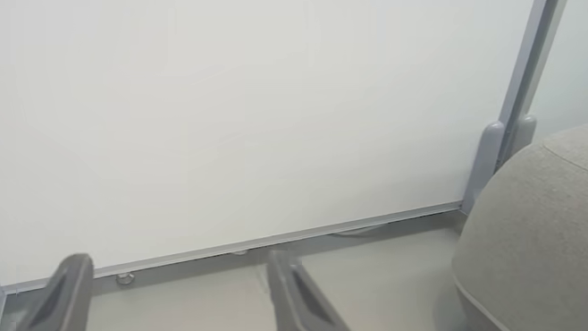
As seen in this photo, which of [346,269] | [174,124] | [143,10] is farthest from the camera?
[346,269]

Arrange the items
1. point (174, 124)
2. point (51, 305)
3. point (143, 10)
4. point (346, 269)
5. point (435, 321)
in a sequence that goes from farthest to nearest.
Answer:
point (346, 269) → point (435, 321) → point (174, 124) → point (143, 10) → point (51, 305)

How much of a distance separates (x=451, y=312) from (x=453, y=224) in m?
0.29

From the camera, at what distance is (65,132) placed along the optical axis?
1.952 feet

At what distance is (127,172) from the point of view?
0.66m

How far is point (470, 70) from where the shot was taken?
85.7 centimetres

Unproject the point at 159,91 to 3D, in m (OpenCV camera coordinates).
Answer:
(-0.193, -0.109, 0.633)

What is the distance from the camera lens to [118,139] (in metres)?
0.63

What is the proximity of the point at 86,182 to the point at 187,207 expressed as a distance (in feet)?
0.58

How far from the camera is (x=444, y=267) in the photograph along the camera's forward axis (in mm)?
916

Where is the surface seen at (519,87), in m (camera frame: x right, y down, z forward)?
(0.399, -0.135, 0.924)

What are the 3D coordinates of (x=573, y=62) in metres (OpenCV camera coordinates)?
(0.499, -0.181, 0.948)

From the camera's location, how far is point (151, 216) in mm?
711

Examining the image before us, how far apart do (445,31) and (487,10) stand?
0.251 ft

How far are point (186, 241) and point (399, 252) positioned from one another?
0.45 m

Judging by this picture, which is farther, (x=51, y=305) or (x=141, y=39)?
(x=141, y=39)

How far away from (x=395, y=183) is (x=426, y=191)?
85 mm

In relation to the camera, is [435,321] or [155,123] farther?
[435,321]

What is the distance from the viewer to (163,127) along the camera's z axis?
65.7 cm

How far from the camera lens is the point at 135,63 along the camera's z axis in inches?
23.67

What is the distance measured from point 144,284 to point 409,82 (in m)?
0.59

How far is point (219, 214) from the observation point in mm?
767
